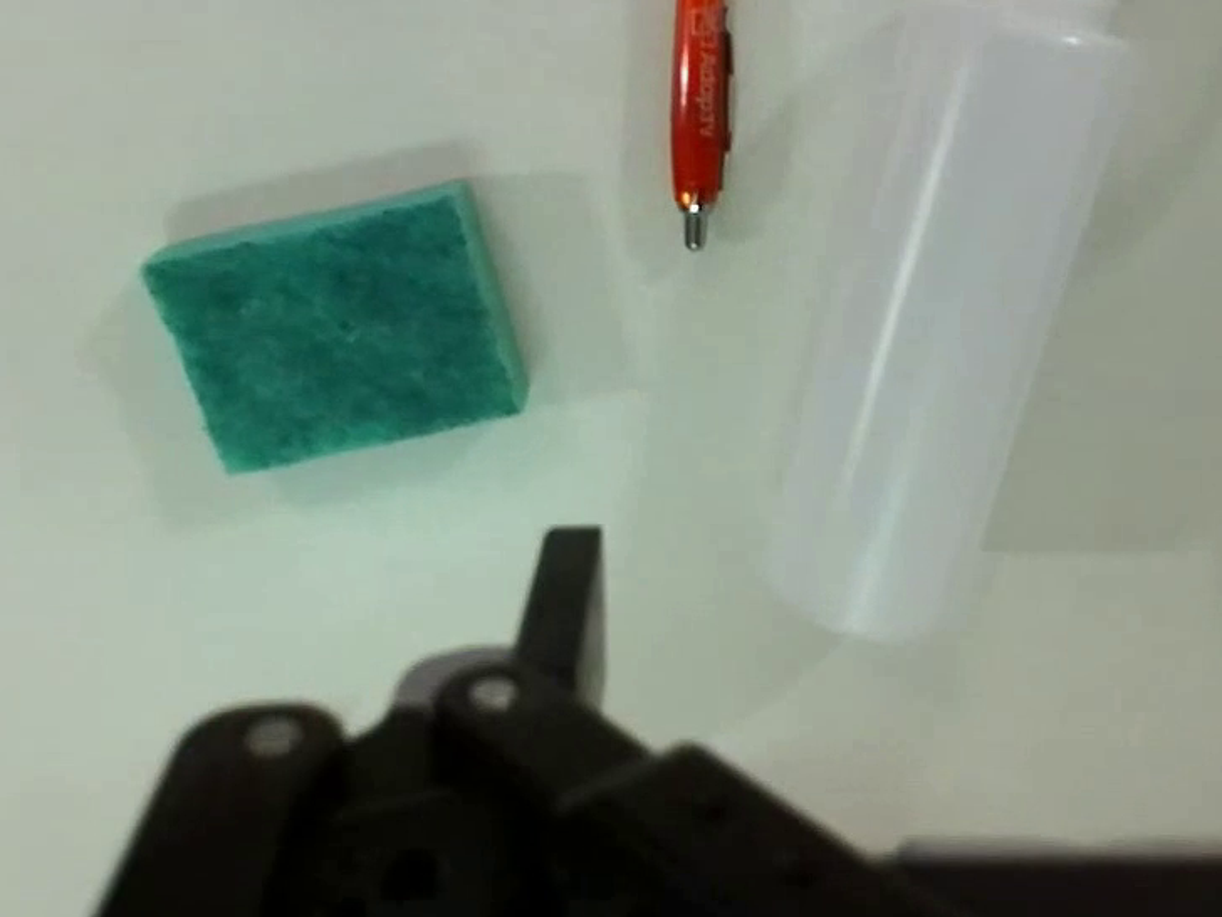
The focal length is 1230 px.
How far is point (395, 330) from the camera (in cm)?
30.7
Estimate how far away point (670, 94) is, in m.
0.30
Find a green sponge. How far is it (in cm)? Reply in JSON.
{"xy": [336, 323], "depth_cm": 30.5}
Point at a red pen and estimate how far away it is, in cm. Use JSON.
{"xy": [702, 71], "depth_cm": 29.5}
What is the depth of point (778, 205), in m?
0.32
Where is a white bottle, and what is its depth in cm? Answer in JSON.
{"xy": [964, 209], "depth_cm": 30.4}
